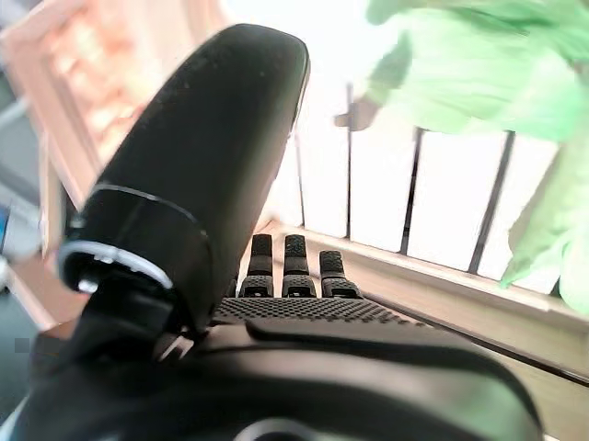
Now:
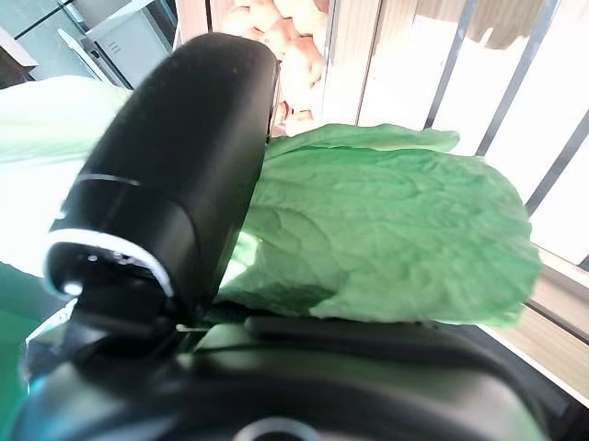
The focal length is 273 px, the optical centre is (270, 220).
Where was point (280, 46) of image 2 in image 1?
hidden
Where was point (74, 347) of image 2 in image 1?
on the gripper
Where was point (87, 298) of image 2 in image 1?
on the gripper
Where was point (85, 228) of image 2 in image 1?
moved
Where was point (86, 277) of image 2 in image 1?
on the gripper
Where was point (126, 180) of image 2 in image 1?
on the gripper
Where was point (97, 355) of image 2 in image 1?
on the gripper
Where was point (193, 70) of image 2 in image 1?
on the gripper
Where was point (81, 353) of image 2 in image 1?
on the gripper
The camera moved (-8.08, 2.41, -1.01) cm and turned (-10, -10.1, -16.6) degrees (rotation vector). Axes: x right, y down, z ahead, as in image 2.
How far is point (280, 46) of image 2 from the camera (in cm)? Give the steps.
Same point in image 1: hidden, so can't triangulate
Depth by eye ≈ 43.1 cm
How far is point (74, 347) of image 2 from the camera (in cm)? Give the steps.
Same point in image 1: it moves with the camera, so can't triangulate
Depth by eye ≈ 4.6 cm
